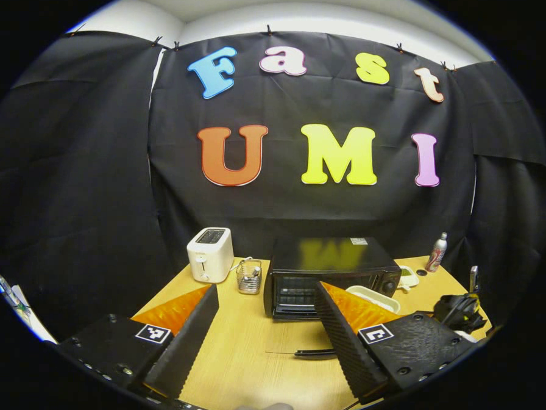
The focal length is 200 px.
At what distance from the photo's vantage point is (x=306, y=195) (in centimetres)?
77.3

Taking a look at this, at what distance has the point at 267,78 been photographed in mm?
687

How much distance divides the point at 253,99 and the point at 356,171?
0.56m

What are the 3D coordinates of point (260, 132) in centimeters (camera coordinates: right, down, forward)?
(-5.1, -33.8, 74.3)

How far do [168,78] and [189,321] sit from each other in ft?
3.52

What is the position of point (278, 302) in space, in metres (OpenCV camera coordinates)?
(0.013, 0.282, 0.438)

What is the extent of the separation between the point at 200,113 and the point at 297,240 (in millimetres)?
719

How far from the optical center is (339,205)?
76.7cm

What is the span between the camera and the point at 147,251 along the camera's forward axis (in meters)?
0.70

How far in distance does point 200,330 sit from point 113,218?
711mm

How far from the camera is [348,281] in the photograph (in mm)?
373

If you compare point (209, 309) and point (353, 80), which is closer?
point (209, 309)

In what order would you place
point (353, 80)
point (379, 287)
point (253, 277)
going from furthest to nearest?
point (353, 80) > point (253, 277) > point (379, 287)

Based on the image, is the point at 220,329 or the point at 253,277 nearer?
the point at 220,329

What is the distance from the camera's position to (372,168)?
2.437 ft

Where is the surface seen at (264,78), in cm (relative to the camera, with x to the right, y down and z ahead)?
(-3.9, -63.2, 68.8)

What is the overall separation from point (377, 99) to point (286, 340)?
3.502 ft

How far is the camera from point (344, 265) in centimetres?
39.6

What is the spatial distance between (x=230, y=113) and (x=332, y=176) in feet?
1.71

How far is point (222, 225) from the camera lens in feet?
2.67

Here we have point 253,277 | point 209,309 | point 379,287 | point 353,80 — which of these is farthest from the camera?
point 353,80

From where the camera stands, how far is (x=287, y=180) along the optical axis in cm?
77.0

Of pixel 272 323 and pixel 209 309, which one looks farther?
pixel 272 323
